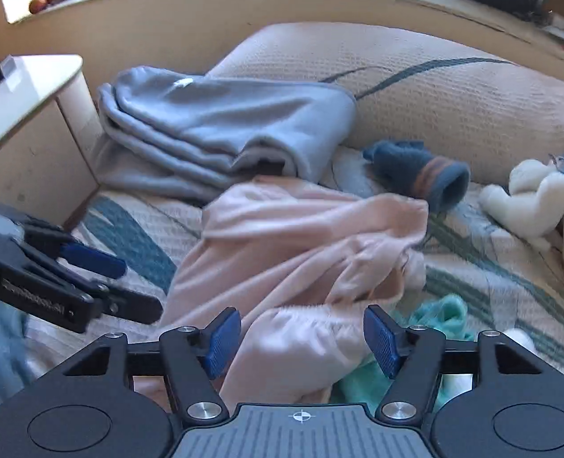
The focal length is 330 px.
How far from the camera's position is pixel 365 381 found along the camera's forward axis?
19.8cm

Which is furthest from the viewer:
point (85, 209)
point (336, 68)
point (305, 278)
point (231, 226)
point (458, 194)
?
point (85, 209)

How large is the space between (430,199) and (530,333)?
0.161 meters

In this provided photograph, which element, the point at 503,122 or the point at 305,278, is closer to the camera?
the point at 305,278

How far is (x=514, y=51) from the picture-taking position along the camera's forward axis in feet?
1.551

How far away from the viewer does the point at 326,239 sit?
0.744 ft

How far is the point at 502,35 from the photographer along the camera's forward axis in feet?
1.548

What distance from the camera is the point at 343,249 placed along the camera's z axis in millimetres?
213

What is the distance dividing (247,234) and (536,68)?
0.661 metres

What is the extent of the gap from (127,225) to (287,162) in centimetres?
16.9

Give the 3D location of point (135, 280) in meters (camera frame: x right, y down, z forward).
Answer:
(-0.130, 0.045, 0.273)

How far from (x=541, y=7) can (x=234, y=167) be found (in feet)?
3.230

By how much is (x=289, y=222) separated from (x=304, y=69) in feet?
0.911

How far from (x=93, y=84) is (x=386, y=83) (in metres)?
1.108

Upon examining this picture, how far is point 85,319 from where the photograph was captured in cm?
14.3

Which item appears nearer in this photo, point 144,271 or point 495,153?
point 144,271

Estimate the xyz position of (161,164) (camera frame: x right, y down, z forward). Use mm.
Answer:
(-128, -68, 330)

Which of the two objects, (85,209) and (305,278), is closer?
(305,278)

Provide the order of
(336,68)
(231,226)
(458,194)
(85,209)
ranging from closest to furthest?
(231,226) < (458,194) < (336,68) < (85,209)

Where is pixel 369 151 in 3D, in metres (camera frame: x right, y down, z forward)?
(0.096, -0.086, 0.352)

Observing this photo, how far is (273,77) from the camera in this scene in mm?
423

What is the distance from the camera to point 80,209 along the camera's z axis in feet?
1.987

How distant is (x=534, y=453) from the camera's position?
1.34 inches
